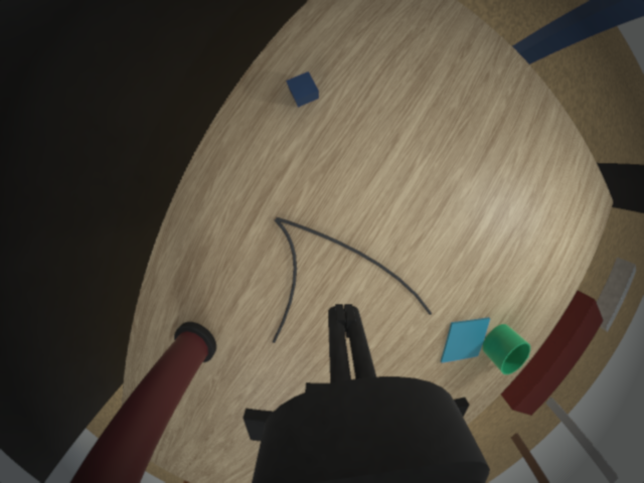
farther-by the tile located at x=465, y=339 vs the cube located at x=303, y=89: 121 mm
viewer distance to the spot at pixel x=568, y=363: 871 mm
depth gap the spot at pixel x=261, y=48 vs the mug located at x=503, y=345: 183 mm
